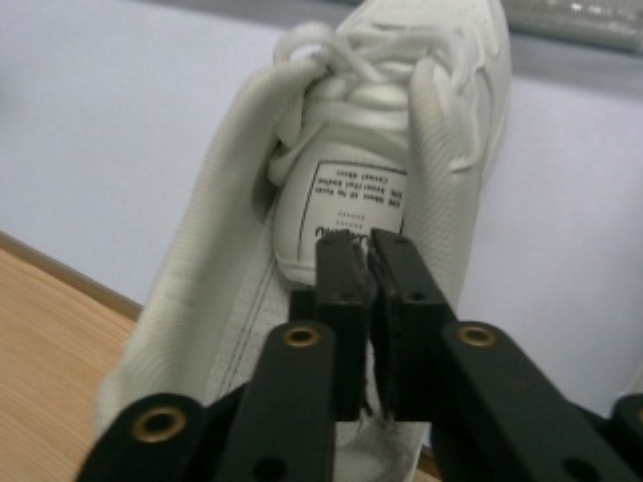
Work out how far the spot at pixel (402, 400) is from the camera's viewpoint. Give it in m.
0.079 metres.
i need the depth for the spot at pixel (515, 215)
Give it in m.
0.206 metres.
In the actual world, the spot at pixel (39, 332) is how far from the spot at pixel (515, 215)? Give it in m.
0.247 metres.
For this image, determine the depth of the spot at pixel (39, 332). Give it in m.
0.227 metres.
